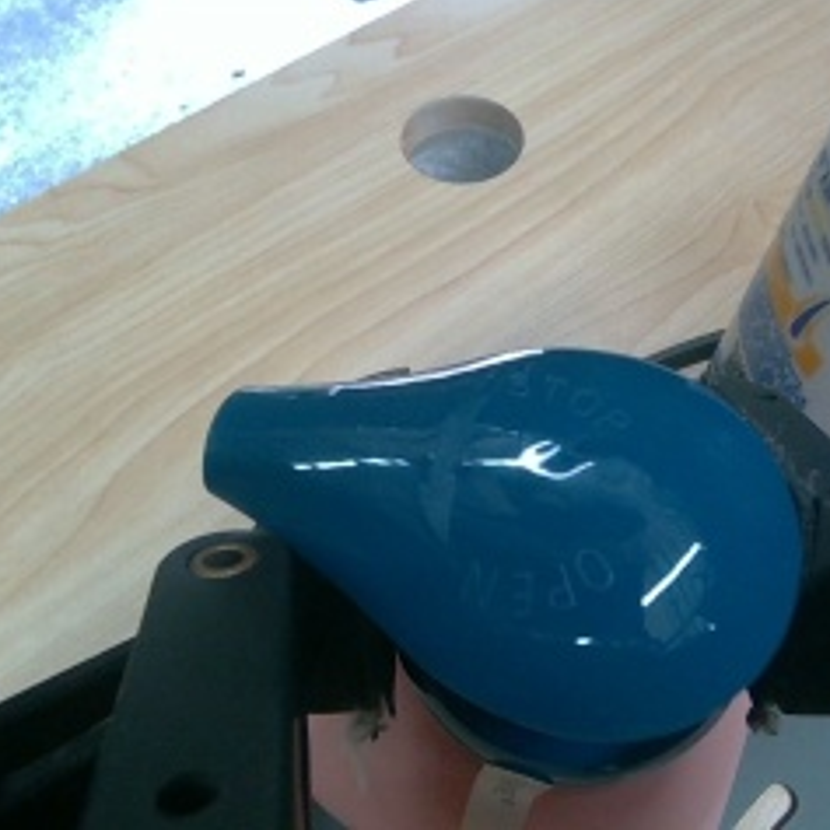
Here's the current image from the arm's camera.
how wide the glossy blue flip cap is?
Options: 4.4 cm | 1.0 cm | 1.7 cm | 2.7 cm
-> 4.4 cm
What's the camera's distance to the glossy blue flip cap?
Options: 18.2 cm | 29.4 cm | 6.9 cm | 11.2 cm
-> 6.9 cm
